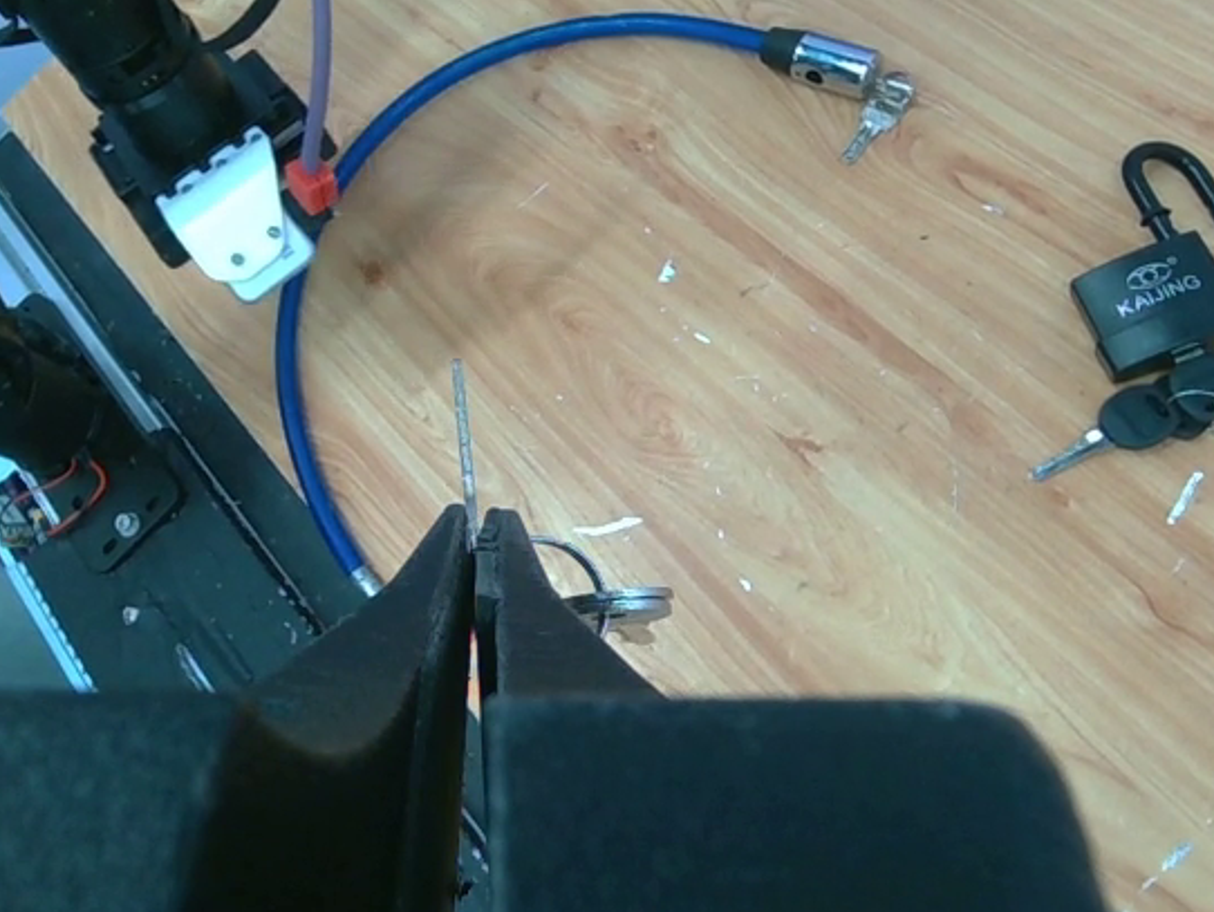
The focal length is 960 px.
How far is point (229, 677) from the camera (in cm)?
51.1
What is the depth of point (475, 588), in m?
0.113
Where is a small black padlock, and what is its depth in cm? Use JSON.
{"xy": [1161, 301], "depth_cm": 40.3}
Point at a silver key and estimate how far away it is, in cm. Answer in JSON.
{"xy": [890, 97], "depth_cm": 49.3}
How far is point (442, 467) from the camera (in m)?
0.513
